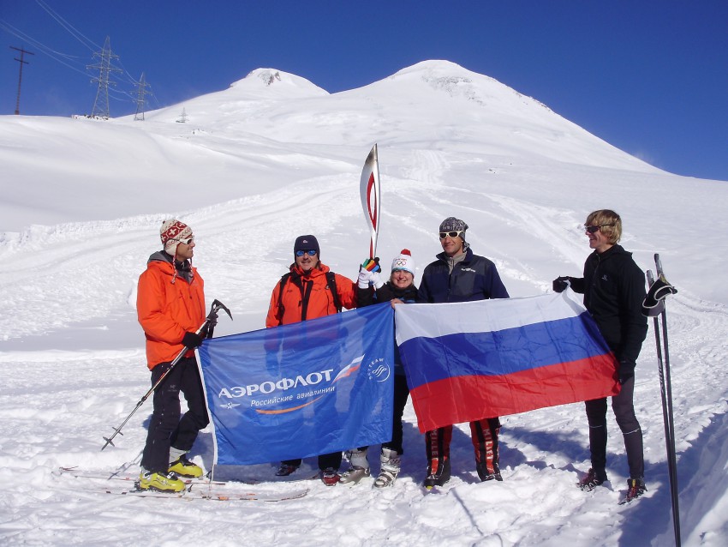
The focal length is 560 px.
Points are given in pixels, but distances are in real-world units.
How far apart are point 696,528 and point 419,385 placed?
7.09ft

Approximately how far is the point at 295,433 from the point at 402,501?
101cm

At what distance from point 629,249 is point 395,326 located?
1477 centimetres

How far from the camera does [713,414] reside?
17.2ft

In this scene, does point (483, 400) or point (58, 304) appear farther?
point (58, 304)

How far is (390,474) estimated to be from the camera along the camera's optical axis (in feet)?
14.6

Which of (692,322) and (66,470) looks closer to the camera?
(66,470)

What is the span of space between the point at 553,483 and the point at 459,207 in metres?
17.3

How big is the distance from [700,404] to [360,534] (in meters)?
4.05

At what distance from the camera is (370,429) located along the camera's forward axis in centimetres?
454

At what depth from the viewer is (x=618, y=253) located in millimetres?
3938

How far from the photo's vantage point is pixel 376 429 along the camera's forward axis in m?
4.53

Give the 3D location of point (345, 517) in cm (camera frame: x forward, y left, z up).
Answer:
(387, 13, -168)

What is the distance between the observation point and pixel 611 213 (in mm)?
3953

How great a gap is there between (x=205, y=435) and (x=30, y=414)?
1.73 metres

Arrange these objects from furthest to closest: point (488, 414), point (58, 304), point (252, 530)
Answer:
point (58, 304) > point (488, 414) > point (252, 530)

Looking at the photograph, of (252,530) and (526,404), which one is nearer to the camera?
(252,530)

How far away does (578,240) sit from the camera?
18000 mm

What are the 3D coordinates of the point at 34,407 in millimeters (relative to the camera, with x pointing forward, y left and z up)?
(5715, 3348, -1363)

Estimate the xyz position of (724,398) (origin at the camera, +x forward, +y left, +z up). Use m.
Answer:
(5.84, -3.74, -1.30)

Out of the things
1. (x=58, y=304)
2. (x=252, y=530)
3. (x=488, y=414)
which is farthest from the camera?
(x=58, y=304)

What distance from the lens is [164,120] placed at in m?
66.1

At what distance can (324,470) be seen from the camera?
4668mm
